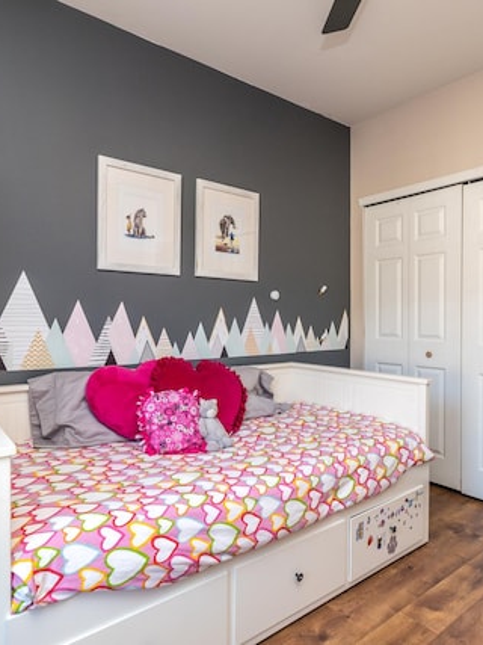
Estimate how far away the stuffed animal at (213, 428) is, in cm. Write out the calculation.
Opposite edges: (204, 399), (220, 449)
Actual size ≈ 22.0 cm
Size in pixels = √((220 - 204)² + (449 - 399)²) = 52 px
Focal length ≈ 450 px
Distance from the camera = focal length · actual size / size in pixels = 450 · 22.0 / 52 = 190.4 cm
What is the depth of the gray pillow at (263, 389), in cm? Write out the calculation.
Opposite edges: (249, 365), (262, 417)
Actual size ≈ 30.3 cm
Size in pixels = √((262 - 249)² + (417 - 365)²) = 54 px
Distance from the camera = focal length · actual size / size in pixels = 450 · 30.3 / 54 = 252.5 cm
